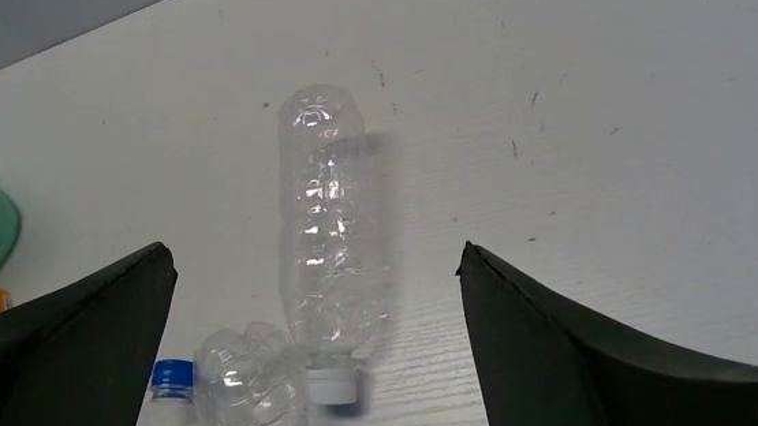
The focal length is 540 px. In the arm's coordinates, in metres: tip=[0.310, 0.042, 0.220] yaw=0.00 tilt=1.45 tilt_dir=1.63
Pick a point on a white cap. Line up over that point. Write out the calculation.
White cap: at (331, 387)
Spot straight below the gripper: (469, 396)
Gap right in the picture: about -0.076 m
Gap up in the picture: about 0.006 m
Picture right, in the arm's axes = (cos(yaw), sin(yaw)) = (cos(0.00), sin(0.00)) = (1.000, 0.000)
Picture up, in the arm's axes = (-sin(yaw), cos(yaw)) = (0.000, 1.000)
Move = gap right * picture right + gap up * picture up = -0.076 * (1.000, 0.000) + 0.006 * (0.000, 1.000) = (-0.076, 0.006) m
Target = tip + move = (0.310, 0.042) + (-0.076, 0.006) = (0.234, 0.048) m
Distance to move = sqrt((-0.076)^2 + 0.006^2) = 0.076 m
Lined up already (within 0.02 m)? 0.076 >= 0.02, so no
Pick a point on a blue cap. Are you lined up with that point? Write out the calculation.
Blue cap: at (170, 373)
Spot straight below the gripper: (469, 396)
Gap right in the picture: about -0.188 m
Gap up in the picture: about 0.020 m
Picture right, in the arm's axes = (cos(yaw), sin(yaw)) = (cos(0.00), sin(0.00)) = (1.000, 0.000)
Picture up, in the arm's axes = (-sin(yaw), cos(yaw)) = (0.000, 1.000)
Move = gap right * picture right + gap up * picture up = -0.188 * (1.000, 0.000) + 0.020 * (0.000, 1.000) = (-0.188, 0.020) m
Target = tip + move = (0.310, 0.042) + (-0.188, 0.020) = (0.122, 0.062) m
Distance to move = sqrt((-0.188)^2 + 0.020^2) = 0.189 m
Lined up (within 0.02 m)? 0.189 >= 0.02, so no
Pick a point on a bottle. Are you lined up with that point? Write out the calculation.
Bottle: at (333, 271)
Spot straight below the gripper: (469, 396)
Gap right in the picture: about -0.074 m
Gap up in the picture: about 0.080 m
Picture right, in the arm's axes = (cos(yaw), sin(yaw)) = (cos(0.00), sin(0.00)) = (1.000, 0.000)
Picture up, in the arm's axes = (-sin(yaw), cos(yaw)) = (0.000, 1.000)
Move = gap right * picture right + gap up * picture up = -0.074 * (1.000, 0.000) + 0.080 * (0.000, 1.000) = (-0.074, 0.080) m
Target = tip + move = (0.310, 0.042) + (-0.074, 0.080) = (0.236, 0.122) m
Distance to move = sqrt((-0.074)^2 + 0.080^2) = 0.109 m
Lined up (within 0.02 m)? 0.109 >= 0.02, so no
